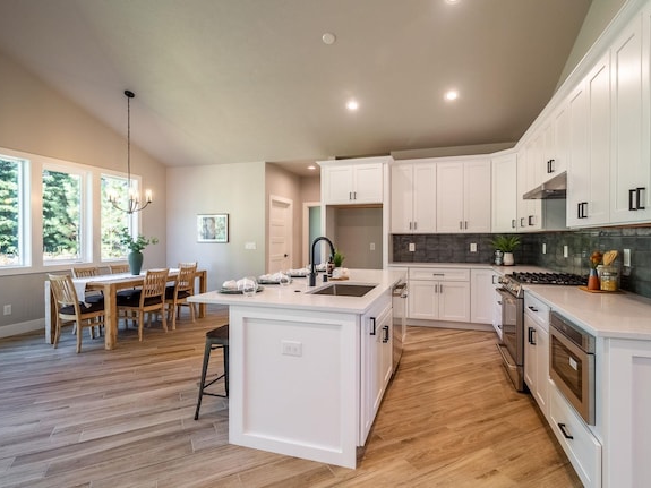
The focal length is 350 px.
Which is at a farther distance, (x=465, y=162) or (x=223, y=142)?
(x=223, y=142)

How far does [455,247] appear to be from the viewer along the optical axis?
5418 mm

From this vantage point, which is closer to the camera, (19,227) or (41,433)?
(41,433)

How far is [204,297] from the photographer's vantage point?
2.16m

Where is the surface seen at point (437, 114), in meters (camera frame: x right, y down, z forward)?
(1.56, -1.80, 4.82)

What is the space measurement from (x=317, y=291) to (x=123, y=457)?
60.6 inches

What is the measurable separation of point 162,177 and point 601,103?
7119 mm

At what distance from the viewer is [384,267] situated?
518cm

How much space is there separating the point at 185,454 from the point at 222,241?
508 centimetres

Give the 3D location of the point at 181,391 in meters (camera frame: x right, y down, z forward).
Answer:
(-1.21, 1.24, 2.94)

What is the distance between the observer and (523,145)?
13.0 ft

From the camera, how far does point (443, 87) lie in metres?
4.36

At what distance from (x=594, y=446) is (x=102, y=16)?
5.65 meters

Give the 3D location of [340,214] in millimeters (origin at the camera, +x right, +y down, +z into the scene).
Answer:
(270, -535, 6306)

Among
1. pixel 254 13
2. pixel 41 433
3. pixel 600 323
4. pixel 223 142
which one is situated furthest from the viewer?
pixel 223 142

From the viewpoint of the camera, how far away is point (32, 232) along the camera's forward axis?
4912mm

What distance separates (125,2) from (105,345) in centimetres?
381

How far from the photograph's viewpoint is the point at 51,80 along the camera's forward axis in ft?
16.3

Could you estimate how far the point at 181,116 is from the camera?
5527 millimetres

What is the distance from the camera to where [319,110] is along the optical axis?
16.5ft

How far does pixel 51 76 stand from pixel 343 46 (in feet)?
13.5

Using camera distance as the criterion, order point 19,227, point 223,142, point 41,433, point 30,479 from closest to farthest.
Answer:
1. point 30,479
2. point 41,433
3. point 19,227
4. point 223,142

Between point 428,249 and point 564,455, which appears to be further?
point 428,249
